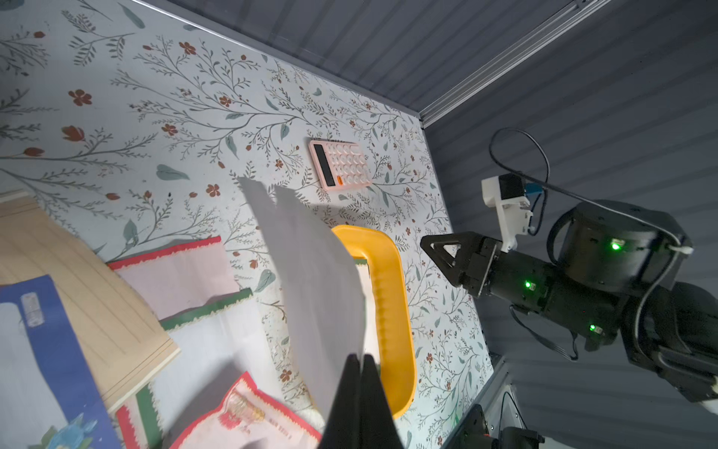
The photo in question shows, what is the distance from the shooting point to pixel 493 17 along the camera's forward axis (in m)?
0.540

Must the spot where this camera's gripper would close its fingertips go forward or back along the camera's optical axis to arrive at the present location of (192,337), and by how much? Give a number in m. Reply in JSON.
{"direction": "forward", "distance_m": 0.163}

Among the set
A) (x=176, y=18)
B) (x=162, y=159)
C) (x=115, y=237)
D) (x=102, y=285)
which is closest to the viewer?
(x=102, y=285)

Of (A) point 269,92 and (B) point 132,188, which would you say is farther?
(A) point 269,92

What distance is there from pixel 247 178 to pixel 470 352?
0.612 meters

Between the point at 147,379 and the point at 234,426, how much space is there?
0.095m

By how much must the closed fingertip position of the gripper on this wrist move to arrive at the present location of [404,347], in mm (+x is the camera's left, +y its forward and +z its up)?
(-72, 300, -130)

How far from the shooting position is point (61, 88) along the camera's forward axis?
0.246 m

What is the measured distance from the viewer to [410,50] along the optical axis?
1.885ft

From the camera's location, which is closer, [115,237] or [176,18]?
[115,237]

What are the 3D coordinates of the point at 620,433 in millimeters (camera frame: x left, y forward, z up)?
(-593, 567, -441)

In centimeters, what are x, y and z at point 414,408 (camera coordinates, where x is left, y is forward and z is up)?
(-9.9, 44.5, -30.5)

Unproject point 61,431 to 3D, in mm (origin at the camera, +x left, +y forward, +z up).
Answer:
(221, 186, -144)

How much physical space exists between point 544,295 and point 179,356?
1.242ft

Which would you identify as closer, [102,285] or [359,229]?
[102,285]

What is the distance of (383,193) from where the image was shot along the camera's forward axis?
0.553 metres

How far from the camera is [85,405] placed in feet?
0.650

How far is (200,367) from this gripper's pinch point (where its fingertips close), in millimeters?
245

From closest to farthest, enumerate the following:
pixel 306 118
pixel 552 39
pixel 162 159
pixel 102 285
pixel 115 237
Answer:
pixel 102 285 < pixel 115 237 < pixel 162 159 < pixel 306 118 < pixel 552 39

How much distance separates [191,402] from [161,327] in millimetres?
75

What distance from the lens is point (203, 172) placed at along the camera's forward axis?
0.314 m

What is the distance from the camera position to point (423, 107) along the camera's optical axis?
822 millimetres

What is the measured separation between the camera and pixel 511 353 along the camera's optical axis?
71.4 centimetres

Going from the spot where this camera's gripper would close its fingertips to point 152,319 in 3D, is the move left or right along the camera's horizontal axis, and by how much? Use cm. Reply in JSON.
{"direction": "left", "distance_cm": 19.7}

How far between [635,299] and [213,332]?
409 mm

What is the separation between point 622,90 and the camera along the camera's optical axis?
528mm

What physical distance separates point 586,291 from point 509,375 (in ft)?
2.020
